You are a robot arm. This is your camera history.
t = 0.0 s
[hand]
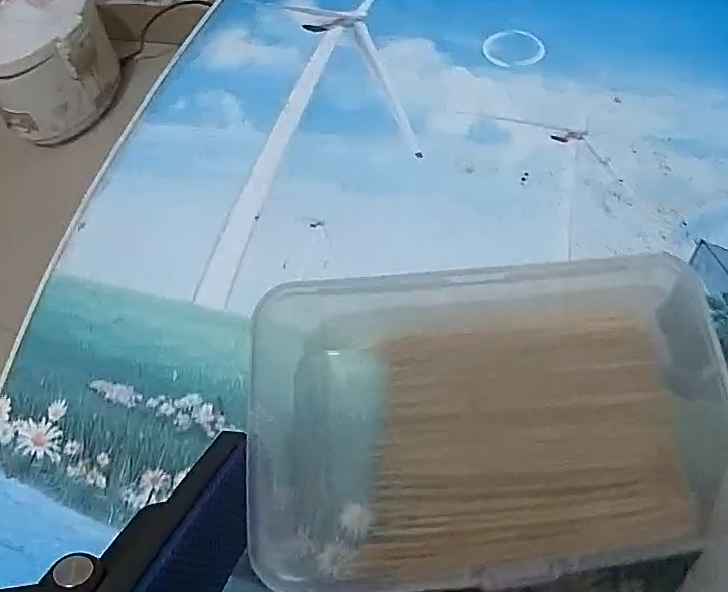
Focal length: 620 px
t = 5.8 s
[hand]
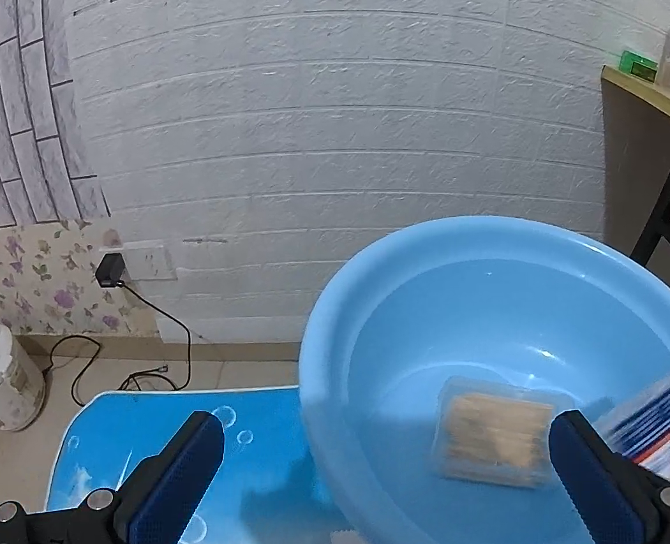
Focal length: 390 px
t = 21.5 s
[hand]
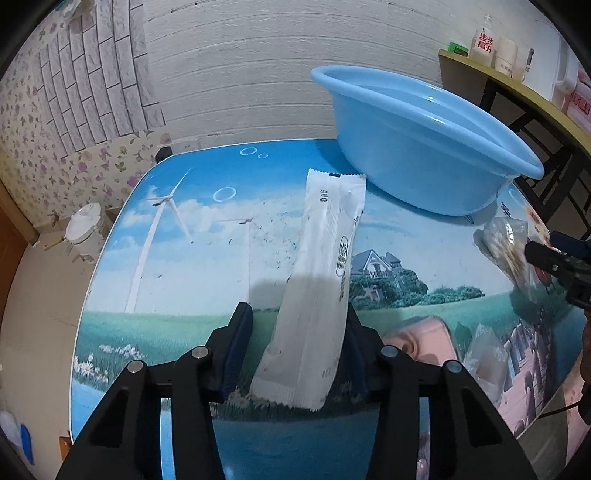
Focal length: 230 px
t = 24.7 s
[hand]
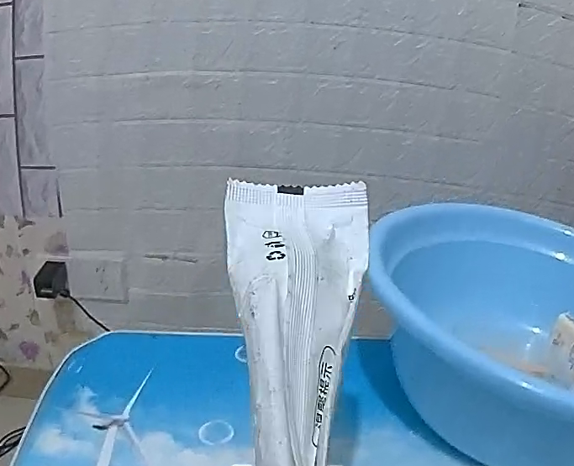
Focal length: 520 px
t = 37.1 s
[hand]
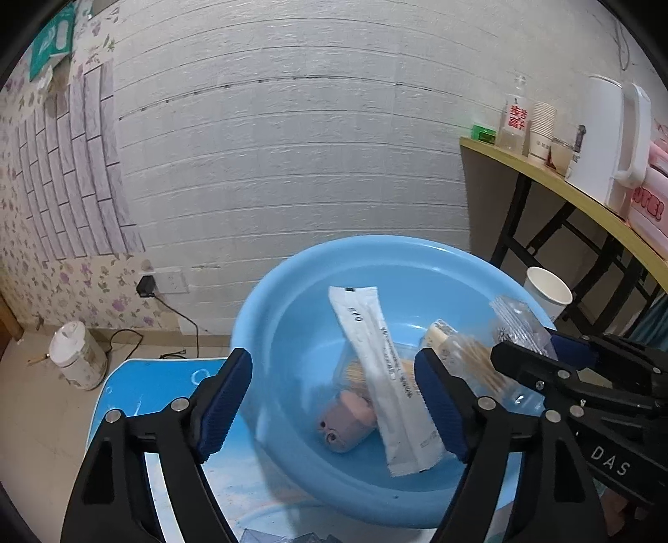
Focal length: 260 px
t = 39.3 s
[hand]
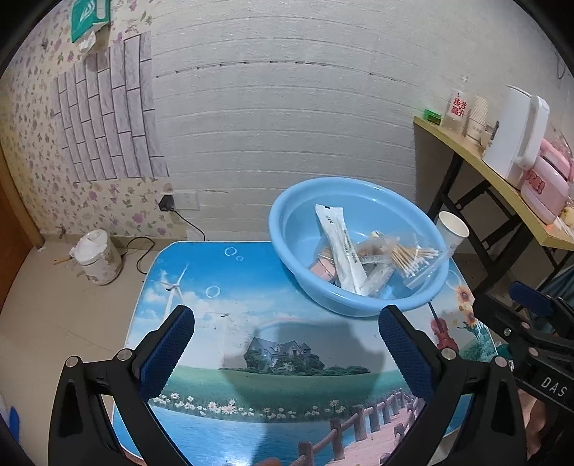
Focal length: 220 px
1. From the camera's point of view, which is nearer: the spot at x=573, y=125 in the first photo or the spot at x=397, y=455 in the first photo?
spot at x=397, y=455 in the first photo
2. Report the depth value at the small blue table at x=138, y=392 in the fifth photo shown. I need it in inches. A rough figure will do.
8
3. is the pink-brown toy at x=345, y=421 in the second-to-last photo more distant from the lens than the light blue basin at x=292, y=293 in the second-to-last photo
No.
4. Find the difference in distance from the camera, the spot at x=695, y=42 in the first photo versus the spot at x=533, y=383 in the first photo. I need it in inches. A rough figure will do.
2
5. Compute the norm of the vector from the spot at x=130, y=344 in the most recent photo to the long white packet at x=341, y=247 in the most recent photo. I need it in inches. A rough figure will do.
13
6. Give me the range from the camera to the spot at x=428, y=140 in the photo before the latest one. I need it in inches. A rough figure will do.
21
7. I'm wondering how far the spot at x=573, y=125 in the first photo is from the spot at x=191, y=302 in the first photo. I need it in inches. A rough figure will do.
5
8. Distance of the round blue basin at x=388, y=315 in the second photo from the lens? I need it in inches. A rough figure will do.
9
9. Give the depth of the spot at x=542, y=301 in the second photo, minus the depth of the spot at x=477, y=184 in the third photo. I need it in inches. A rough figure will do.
5
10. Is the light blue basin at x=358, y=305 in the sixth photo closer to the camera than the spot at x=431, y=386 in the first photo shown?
No.
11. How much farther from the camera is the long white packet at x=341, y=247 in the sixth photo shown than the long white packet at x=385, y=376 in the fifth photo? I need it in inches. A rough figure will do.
5
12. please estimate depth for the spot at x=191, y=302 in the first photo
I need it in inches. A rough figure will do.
6
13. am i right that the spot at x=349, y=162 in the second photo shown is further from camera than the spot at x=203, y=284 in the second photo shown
No.
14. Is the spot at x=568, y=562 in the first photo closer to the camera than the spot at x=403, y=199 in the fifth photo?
Yes.
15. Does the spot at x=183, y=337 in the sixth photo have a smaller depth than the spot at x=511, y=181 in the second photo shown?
Yes.
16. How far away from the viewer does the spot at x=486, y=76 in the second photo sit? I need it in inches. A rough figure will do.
21
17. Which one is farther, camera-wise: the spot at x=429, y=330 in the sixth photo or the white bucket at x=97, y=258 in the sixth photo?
white bucket at x=97, y=258 in the sixth photo
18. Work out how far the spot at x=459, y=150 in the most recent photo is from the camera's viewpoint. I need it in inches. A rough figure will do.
15
